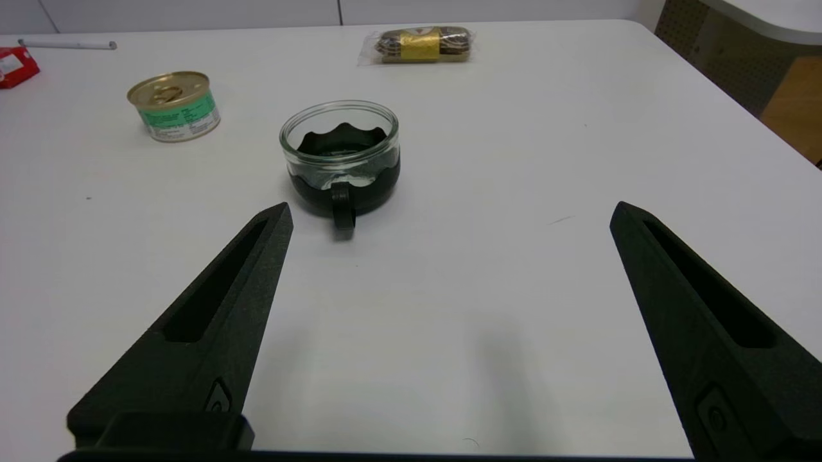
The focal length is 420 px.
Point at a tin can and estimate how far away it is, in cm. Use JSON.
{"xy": [173, 106], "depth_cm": 37.3}
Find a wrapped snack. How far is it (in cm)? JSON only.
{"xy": [421, 43], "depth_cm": 51.0}
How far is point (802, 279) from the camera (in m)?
0.261
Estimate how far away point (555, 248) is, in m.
0.287
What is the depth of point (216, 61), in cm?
55.0
